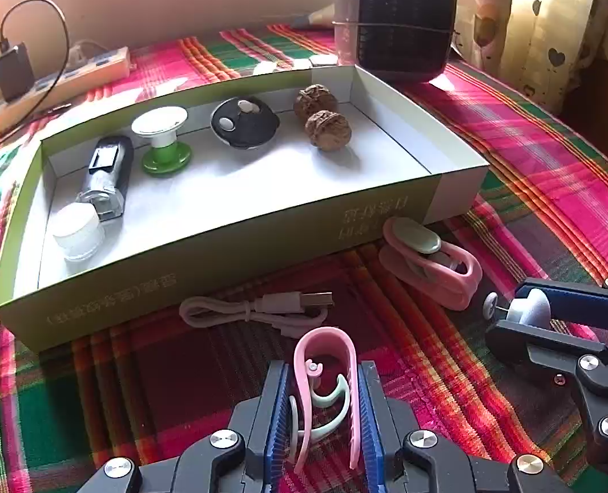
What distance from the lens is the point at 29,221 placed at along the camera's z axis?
15.0 centimetres

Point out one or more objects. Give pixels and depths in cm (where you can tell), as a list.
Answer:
- open green box (231, 243): 12.9 cm
- dark bottle (108, 175): 17.3 cm
- power strip (56, 96): 31.0 cm
- white USB cable (260, 312)
- pink clip (325, 351): 11.9 cm
- white cap (78, 232): 14.7 cm

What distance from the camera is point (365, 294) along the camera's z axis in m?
0.150

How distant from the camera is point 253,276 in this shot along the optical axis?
5.87 inches

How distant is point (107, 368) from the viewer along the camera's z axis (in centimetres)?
12.2

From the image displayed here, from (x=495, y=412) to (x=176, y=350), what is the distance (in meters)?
0.130

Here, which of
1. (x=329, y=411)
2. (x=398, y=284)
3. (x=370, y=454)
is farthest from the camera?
(x=398, y=284)

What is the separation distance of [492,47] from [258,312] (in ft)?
1.723

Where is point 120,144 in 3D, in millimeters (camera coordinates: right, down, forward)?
(-116, -67, 195)

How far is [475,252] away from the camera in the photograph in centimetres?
16.9

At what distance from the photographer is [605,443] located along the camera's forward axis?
2.32 inches

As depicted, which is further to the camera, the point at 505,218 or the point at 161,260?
the point at 505,218

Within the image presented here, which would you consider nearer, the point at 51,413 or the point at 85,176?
the point at 51,413

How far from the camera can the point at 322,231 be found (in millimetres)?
146

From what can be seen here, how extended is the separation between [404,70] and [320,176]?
18.3 cm

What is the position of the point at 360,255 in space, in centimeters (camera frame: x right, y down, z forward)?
(2.6, 0.4, 16.4)

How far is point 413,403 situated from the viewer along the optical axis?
0.117 m

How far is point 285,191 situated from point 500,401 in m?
0.149
